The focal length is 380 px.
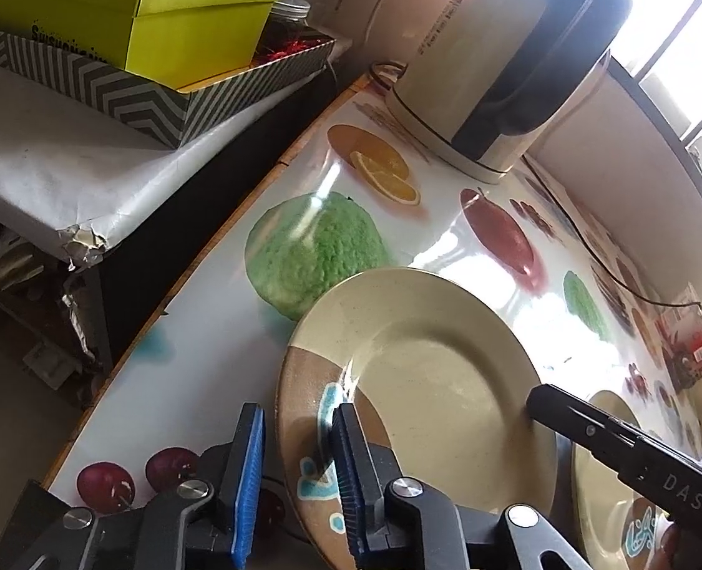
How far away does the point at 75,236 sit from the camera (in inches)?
5.11

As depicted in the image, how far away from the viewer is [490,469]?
15.0 cm

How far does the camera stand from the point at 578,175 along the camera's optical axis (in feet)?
1.714

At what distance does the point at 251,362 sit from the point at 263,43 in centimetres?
27.9

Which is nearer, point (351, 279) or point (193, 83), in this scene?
point (351, 279)

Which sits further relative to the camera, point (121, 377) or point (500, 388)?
point (500, 388)

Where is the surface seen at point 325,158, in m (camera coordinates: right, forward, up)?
(-0.014, 0.232, 0.080)

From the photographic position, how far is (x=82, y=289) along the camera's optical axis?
34.7 cm

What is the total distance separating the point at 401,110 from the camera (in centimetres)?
32.5

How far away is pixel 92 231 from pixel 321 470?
13.2 cm

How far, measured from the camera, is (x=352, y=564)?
0.093 metres

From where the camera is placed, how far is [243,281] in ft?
0.507

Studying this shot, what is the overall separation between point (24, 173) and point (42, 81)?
0.099 meters

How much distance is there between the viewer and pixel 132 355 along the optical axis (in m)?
0.116

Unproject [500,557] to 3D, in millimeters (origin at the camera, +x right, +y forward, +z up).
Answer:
(33, 60, -54)

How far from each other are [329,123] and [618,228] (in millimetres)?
566

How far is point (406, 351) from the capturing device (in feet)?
0.532

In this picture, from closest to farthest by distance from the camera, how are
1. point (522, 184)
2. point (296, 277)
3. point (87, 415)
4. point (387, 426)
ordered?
point (87, 415) → point (387, 426) → point (296, 277) → point (522, 184)

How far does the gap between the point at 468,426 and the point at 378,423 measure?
4.7 centimetres

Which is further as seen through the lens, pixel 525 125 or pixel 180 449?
pixel 525 125

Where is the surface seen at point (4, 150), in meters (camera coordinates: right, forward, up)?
(-0.178, 0.131, 0.079)

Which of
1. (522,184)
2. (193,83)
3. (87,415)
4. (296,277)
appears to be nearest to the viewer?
(87,415)

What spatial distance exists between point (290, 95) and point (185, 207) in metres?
0.163
